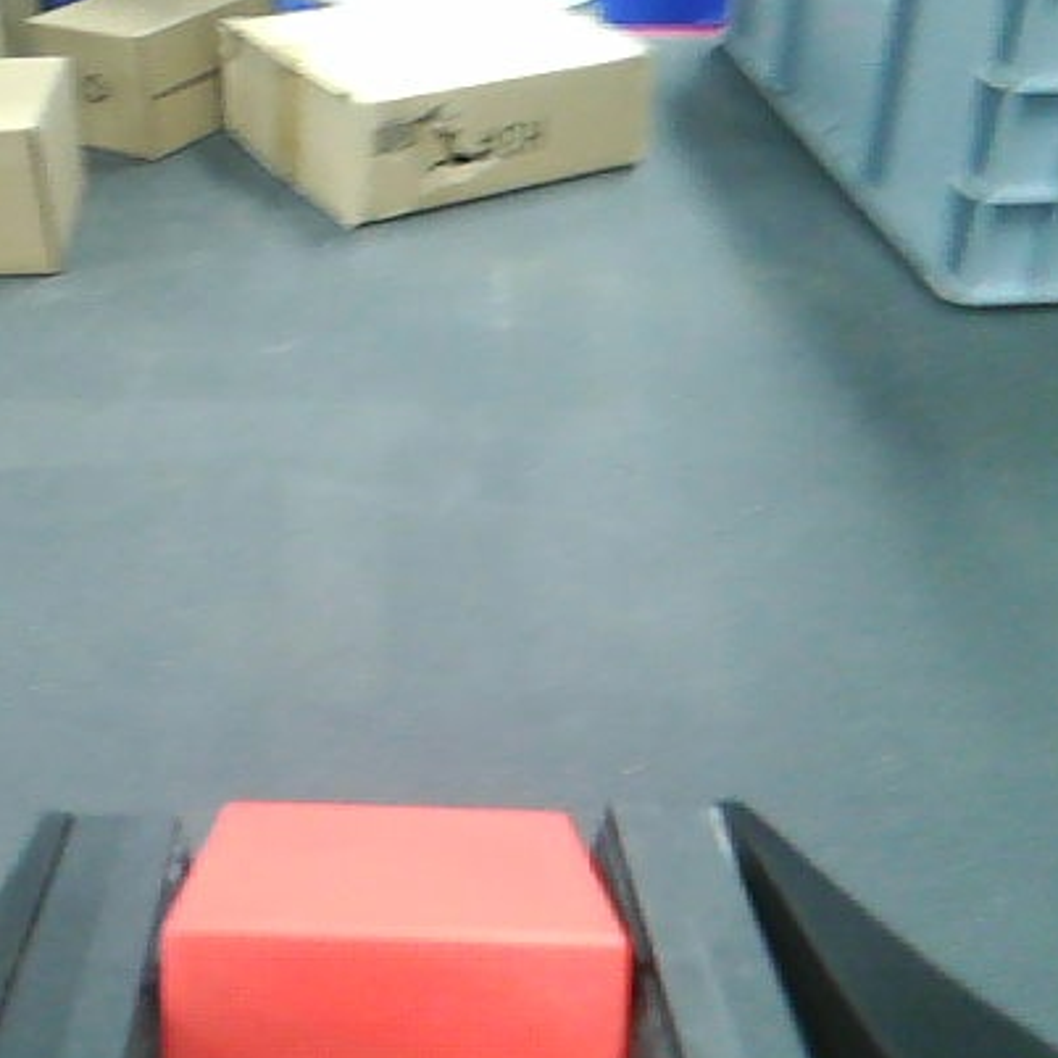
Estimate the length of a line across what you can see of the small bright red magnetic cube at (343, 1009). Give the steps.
Actual size ≈ 3.2 cm
Endpoints: (164, 1009), (627, 1009)
Apparent size = 627 - 164 = 463 px
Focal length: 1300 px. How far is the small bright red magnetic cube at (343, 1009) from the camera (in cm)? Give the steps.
Distance from the camera = focal length * actual size / apparent size = 1300 * 3.2 / 463 = 9.0 cm
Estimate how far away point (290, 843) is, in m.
0.105
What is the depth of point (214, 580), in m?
0.578
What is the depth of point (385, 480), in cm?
63.6
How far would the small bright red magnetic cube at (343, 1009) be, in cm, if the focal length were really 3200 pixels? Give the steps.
Distance from the camera = focal length * actual size / apparent size = 3200 * 3.2 / 463 = 22.1 cm
